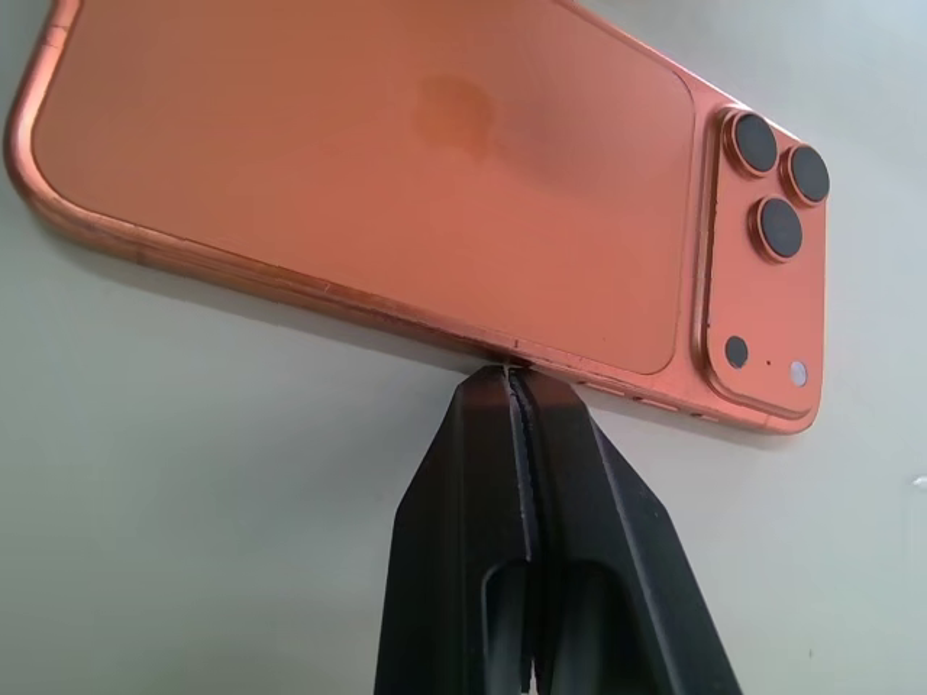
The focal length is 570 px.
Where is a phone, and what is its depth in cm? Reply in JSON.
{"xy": [494, 177], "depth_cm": 10.0}
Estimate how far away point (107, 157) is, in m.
0.075
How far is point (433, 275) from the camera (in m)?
0.092
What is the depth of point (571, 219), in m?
0.106
